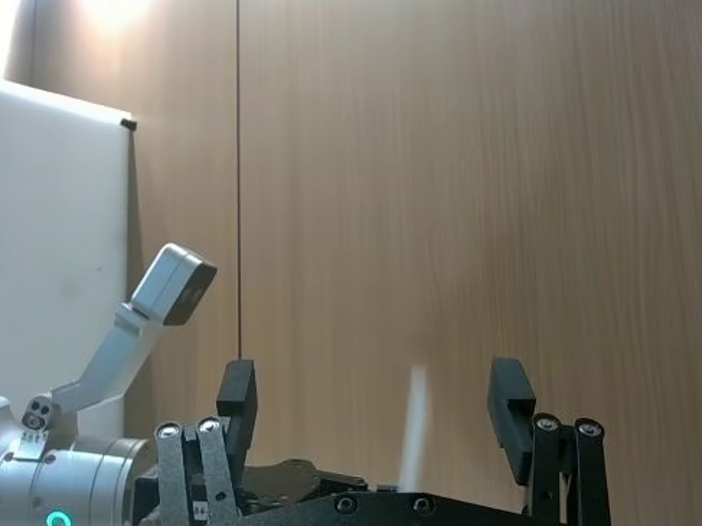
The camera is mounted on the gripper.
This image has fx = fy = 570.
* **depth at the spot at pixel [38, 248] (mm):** 885
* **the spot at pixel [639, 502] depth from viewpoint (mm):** 435
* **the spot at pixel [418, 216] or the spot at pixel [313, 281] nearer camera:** spot at pixel [418, 216]
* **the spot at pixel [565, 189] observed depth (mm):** 481
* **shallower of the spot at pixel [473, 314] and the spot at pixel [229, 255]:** spot at pixel [473, 314]
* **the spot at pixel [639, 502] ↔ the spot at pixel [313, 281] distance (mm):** 402
